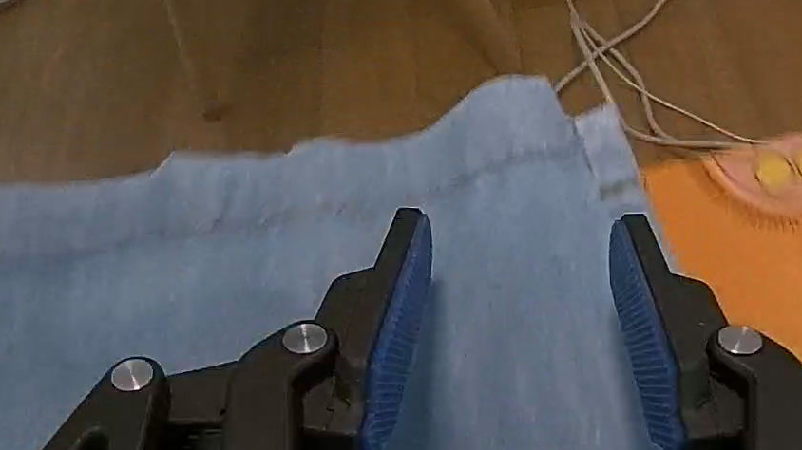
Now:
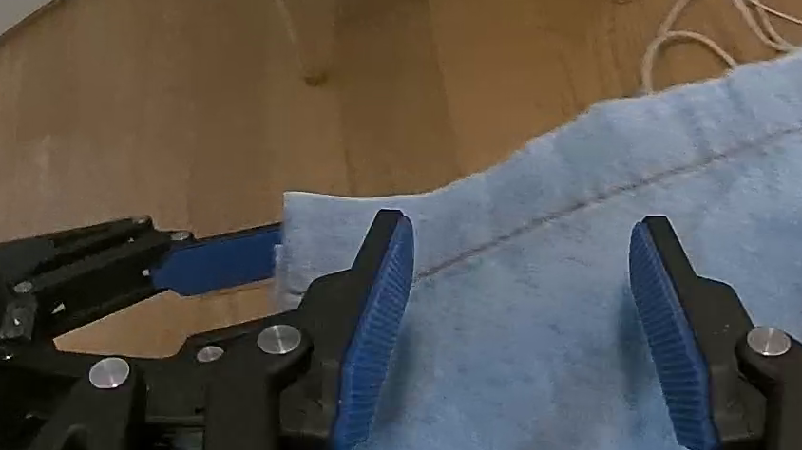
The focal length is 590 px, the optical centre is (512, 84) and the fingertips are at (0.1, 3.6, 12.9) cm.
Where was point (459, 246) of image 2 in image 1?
[63, 246]
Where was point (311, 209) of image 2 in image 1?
out of view
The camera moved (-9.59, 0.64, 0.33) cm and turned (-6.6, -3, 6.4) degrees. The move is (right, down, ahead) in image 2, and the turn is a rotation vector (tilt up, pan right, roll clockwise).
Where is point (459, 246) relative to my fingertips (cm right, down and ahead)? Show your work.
Match in image 1: (63, 246)
Lens distortion: too large to triangulate
Estimated depth ~ 14.8 cm
Right of the camera ~ -1.4 cm
Down from the camera ~ 4.2 cm
From the fingertips = (right, down, depth) - fingertips = (-1.4, 4.2, 14.8) - (0.1, 3.6, 12.9) = (-1.5, 0.6, 1.9) cm
Between the fingers? no
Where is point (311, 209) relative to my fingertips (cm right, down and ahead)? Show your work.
Match in image 1: out of view, so can't triangulate
Estimated depth ~ 15.7 cm
Right of the camera ~ -5.7 cm
Down from the camera ~ 3.5 cm
From the fingertips = (right, down, depth) - fingertips = (-5.7, 3.5, 15.7) - (0.1, 3.6, 12.9) = (-5.8, -0.1, 2.8) cm
Between the fingers? no
